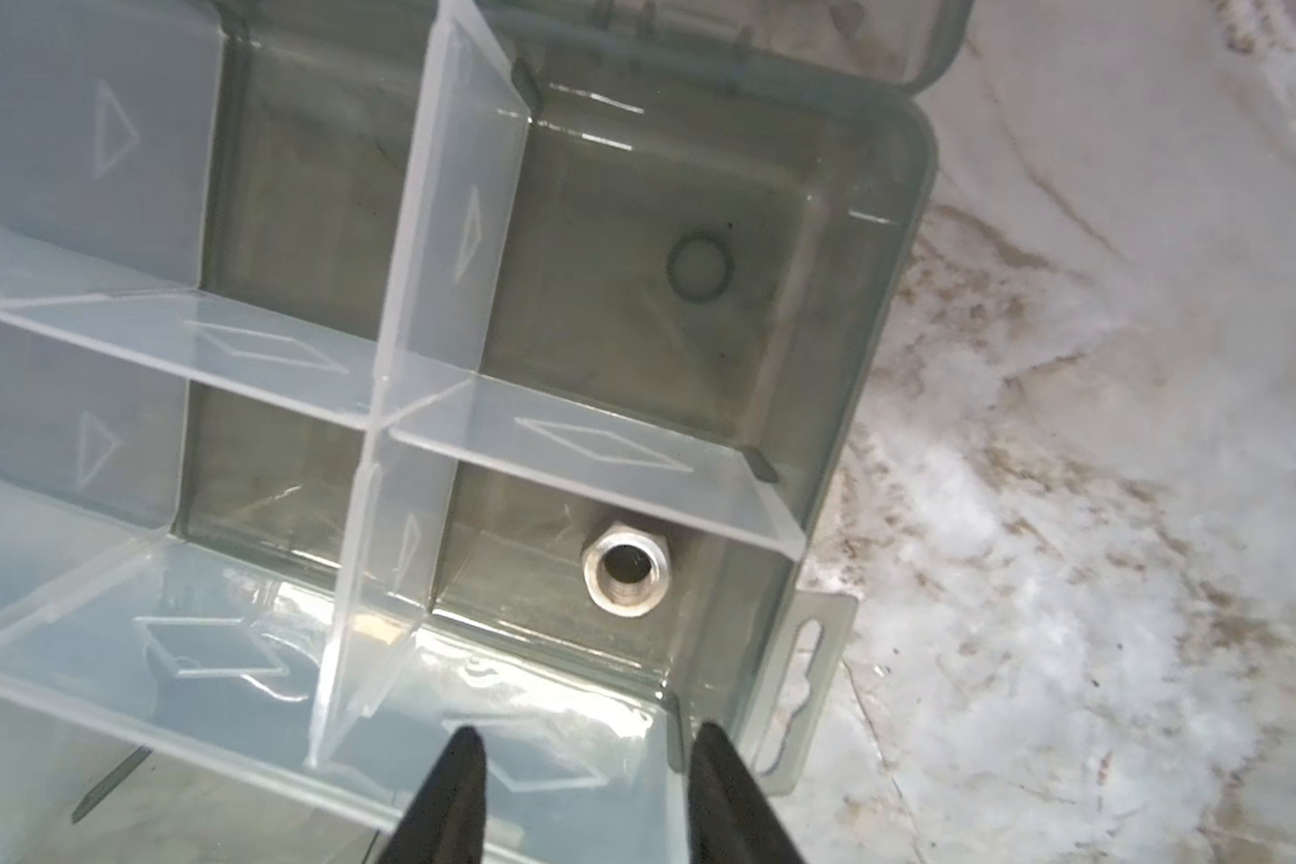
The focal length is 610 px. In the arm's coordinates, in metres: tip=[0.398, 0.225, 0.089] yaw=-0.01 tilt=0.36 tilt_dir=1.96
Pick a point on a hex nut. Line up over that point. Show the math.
Hex nut: at (629, 568)
Where the gripper would land: (616, 596)
Offset right in the picture ≈ 0.003 m
Offset up in the picture ≈ 0.004 m
Picture right, in the arm's axes = (cos(yaw), sin(yaw)) = (cos(-0.01), sin(-0.01)) = (1.000, -0.010)
Picture up, in the arm's axes = (-sin(yaw), cos(yaw)) = (0.010, 1.000)
Move = offset right × picture right + offset up × picture up = 0.003 × (1.000, -0.010) + 0.004 × (0.010, 1.000) = (0.003, 0.004) m
Target = tip + move = (0.398, 0.225) + (0.003, 0.004) = (0.401, 0.229) m
Distance to move = √(0.003² + 0.004²) = 0.005 m
Lined up to begin with (within 0.02 m)? 0.005 < 0.02, so yes
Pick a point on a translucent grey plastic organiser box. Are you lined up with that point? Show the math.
Translucent grey plastic organiser box: at (10, 343)
Where the gripper would land: (616, 596)
Offset right in the picture ≈ -0.103 m
Offset up in the picture ≈ 0.060 m
Picture right, in the arm's axes = (cos(yaw), sin(yaw)) = (cos(-0.01), sin(-0.01)) = (1.000, -0.010)
Picture up, in the arm's axes = (-sin(yaw), cos(yaw)) = (0.010, 1.000)
Move = offset right × picture right + offset up × picture up = -0.103 × (1.000, -0.010) + 0.060 × (0.010, 1.000) = (-0.102, 0.061) m
Target = tip + move = (0.398, 0.225) + (-0.102, 0.061) = (0.296, 0.286) m
Distance to move = √((-0.102)² + 0.061²) = 0.119 m
Lined up (within 0.02 m)? 0.119 ≥ 0.02, so no
